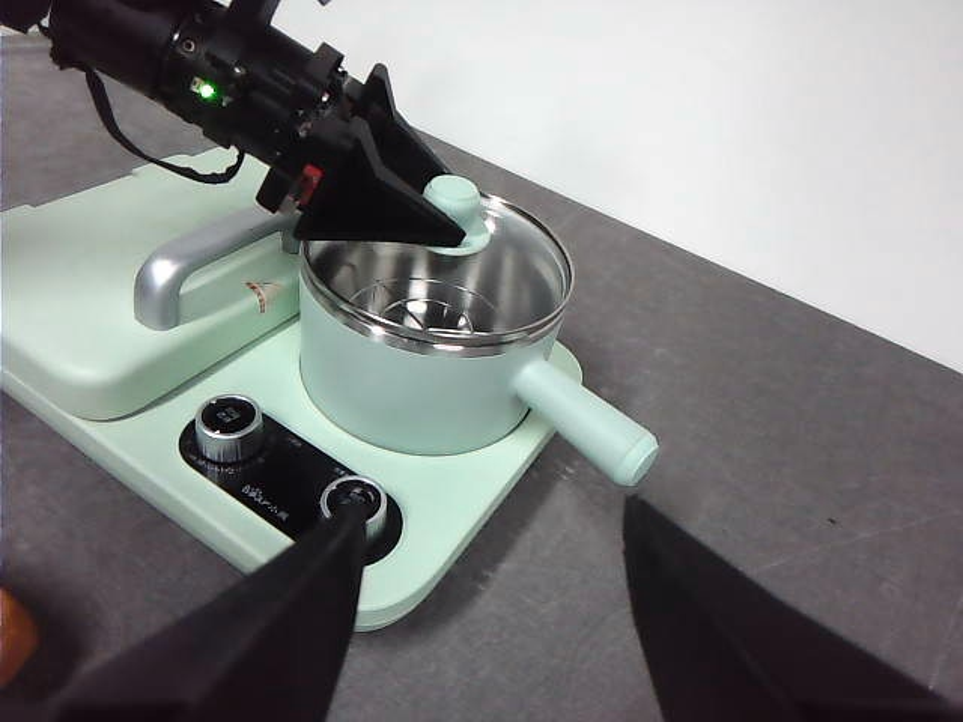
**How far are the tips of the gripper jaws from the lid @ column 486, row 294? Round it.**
I'd put it at 32 centimetres.

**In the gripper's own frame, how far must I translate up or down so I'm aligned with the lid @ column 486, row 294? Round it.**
Go 5 centimetres down.

